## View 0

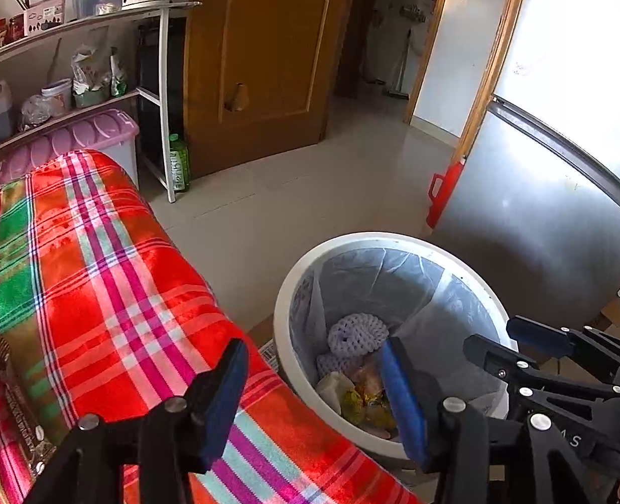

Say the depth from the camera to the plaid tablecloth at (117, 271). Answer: 18.7 cm
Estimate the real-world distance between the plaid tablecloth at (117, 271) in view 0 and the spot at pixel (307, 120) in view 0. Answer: 142.8 cm
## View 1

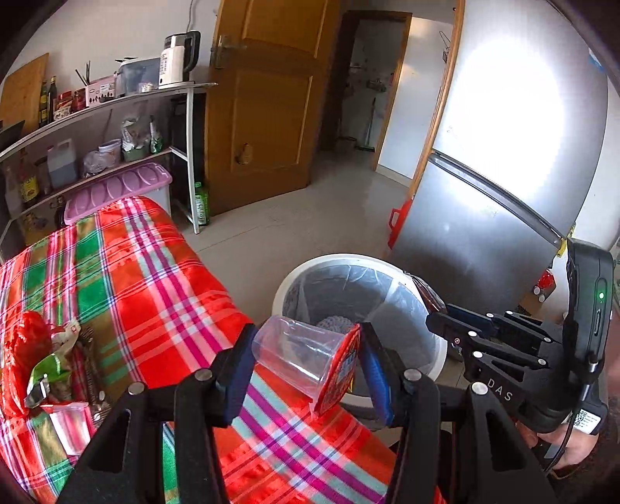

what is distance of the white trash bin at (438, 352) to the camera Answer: 25.8 cm
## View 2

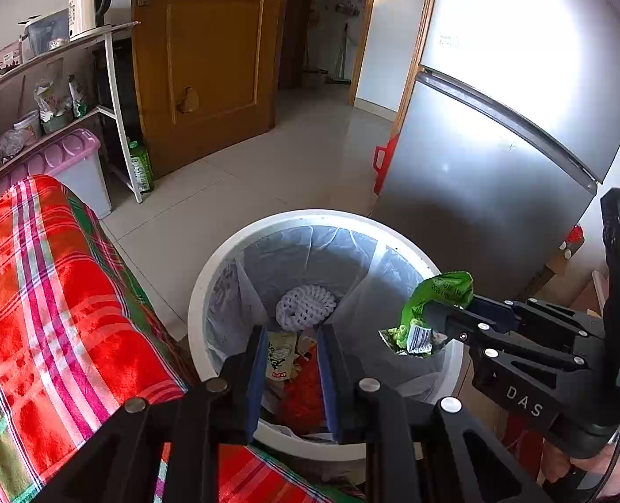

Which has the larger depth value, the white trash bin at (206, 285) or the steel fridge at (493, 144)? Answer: the steel fridge
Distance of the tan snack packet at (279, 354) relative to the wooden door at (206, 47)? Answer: 118.9 cm
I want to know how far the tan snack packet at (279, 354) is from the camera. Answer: 30.9 cm
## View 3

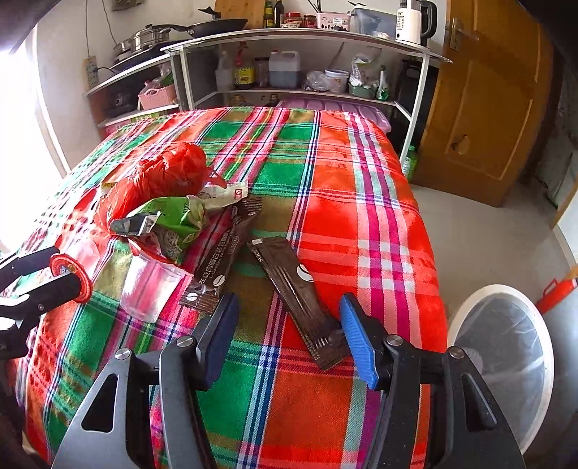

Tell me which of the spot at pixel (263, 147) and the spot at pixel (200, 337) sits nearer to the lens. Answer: the spot at pixel (200, 337)
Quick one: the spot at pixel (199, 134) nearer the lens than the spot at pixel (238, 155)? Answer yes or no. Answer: no
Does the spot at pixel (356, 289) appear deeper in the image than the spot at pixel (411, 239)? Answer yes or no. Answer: no
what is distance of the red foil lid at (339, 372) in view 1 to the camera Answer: 9.5 cm
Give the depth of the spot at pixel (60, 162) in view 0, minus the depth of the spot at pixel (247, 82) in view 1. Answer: -58.8 cm
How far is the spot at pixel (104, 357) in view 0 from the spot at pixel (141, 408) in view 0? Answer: 4.0 cm
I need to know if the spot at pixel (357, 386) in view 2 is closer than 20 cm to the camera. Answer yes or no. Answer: yes
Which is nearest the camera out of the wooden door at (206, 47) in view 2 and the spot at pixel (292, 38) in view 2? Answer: the wooden door at (206, 47) in view 2
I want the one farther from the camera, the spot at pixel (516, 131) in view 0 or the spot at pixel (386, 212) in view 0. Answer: the spot at pixel (386, 212) in view 0
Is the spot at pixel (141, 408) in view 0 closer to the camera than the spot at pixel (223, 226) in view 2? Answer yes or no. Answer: yes
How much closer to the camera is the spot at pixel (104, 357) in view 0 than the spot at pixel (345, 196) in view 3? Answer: 4.5 cm
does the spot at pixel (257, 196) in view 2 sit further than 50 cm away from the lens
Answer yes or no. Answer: yes
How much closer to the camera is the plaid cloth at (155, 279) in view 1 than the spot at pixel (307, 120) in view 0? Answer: 122.7 cm
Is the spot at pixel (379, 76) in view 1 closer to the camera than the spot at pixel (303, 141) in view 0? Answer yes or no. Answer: no
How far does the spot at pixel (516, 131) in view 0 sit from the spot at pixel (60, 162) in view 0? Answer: 76.5 cm
